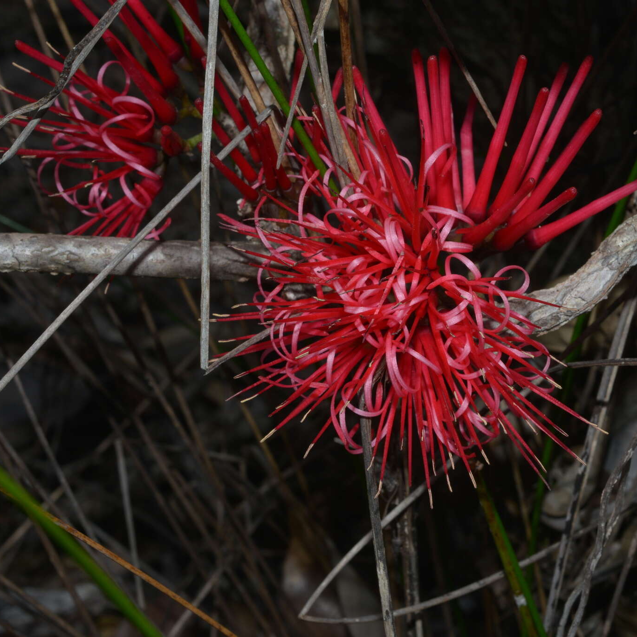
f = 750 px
Judging from the image, the red tubular petal at (495, 147) is about 4.1cm long.
The estimated width of the mistletoe flower at (417, 281) is 9.8cm.
Comparing the green grass blade at (583, 318) with the red tubular petal at (495, 147), the nearer to the camera is the red tubular petal.
The true width of the red tubular petal at (495, 147) is 0.3cm.
The estimated depth of the slender red tube at (591, 209) from the camera is 18.2cm.
